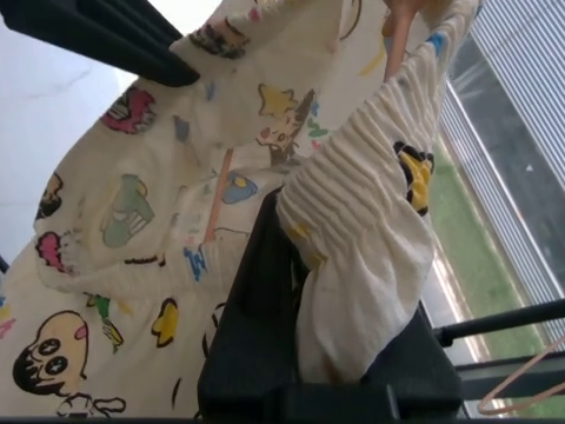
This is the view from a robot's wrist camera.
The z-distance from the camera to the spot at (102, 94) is 120 centimeters.
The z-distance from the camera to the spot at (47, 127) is 110 centimeters.
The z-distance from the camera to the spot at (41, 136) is 108 centimeters.
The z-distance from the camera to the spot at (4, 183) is 100 centimeters.
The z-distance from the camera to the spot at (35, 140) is 107 centimeters.
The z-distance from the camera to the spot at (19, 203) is 100 centimeters.
